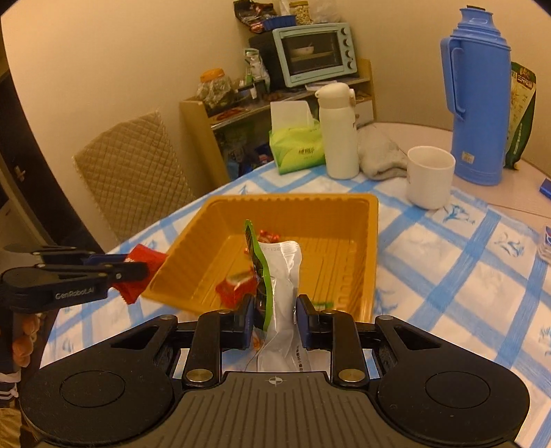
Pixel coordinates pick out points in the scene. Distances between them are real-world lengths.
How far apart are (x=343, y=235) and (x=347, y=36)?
1216 millimetres

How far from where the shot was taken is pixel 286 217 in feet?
1.300

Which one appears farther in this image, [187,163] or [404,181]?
[187,163]

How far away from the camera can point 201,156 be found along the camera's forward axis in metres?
1.263

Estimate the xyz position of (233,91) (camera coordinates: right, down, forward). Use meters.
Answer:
(-0.189, -0.599, 1.056)

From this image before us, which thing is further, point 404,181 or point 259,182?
point 259,182

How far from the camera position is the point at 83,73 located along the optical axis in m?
0.808

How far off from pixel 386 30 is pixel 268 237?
1.194m

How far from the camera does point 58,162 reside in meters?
0.918

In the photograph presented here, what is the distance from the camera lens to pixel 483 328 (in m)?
0.210

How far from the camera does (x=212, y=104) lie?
3.395 ft

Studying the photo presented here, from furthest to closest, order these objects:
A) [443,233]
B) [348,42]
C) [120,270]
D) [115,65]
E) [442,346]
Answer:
[348,42] > [115,65] > [443,233] > [120,270] > [442,346]

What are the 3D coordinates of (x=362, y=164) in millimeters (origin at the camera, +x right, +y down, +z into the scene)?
(177, -122, 500)

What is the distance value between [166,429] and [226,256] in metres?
0.378

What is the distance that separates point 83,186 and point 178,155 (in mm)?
540

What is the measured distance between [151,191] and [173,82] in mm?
549

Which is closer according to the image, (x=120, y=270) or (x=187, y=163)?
(x=120, y=270)

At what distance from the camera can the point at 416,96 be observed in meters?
0.995

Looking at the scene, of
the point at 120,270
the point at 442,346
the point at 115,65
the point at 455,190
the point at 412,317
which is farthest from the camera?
the point at 115,65

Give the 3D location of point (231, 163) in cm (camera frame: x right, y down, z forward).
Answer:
(-19.3, -26.8, 112.3)

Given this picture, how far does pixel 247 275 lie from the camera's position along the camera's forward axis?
329mm

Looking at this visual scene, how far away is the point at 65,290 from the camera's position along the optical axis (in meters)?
0.127

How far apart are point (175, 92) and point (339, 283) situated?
1203 mm
